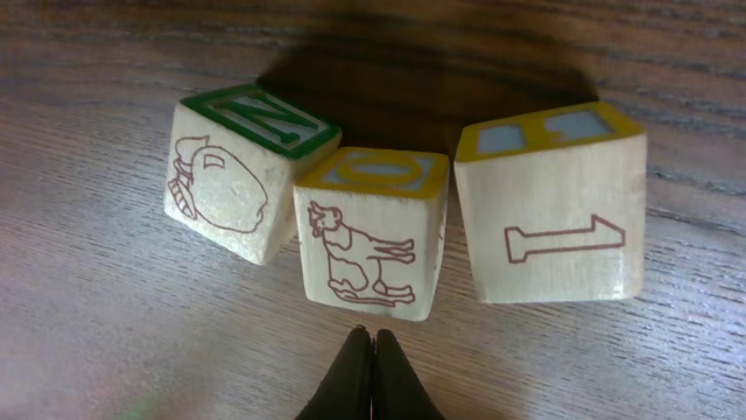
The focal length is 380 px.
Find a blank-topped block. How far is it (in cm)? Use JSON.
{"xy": [550, 163], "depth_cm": 6.2}
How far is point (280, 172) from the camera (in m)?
0.08
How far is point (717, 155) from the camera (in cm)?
8.0
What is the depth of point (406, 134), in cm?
9.8
